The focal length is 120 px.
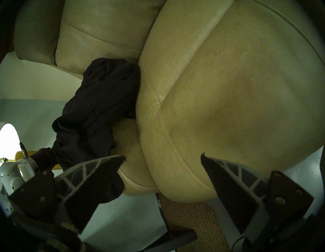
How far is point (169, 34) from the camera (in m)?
0.294

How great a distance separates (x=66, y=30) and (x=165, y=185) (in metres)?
0.658

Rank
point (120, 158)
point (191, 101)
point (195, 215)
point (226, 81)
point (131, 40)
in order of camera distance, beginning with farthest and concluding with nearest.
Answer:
point (195, 215)
point (131, 40)
point (191, 101)
point (226, 81)
point (120, 158)

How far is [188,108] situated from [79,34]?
0.493 metres

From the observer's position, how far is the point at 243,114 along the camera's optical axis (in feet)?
0.517

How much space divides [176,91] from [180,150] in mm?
128

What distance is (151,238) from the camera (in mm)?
939

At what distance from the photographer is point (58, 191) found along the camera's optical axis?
0.056 m

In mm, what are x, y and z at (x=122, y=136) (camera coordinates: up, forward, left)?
(-42, 404, 127)

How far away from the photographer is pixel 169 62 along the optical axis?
29.2 centimetres

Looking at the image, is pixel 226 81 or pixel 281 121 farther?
pixel 226 81

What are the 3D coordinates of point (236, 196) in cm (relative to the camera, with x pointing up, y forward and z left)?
(-4.3, 6.5, -4.5)

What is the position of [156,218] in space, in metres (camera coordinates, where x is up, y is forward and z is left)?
(-0.903, 1.070, 0.043)

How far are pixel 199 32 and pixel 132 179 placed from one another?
0.405 metres

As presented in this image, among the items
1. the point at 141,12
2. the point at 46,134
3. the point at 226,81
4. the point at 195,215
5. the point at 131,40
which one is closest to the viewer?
the point at 226,81

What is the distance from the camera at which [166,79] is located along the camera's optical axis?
0.312 metres

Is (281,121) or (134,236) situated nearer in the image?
(281,121)

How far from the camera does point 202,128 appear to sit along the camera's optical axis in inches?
8.30

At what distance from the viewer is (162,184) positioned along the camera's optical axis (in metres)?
0.326

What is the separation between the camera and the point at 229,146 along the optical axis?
0.180 m

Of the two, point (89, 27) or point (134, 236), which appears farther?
point (134, 236)

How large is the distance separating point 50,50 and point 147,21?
0.449 m

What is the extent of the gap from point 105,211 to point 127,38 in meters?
1.206
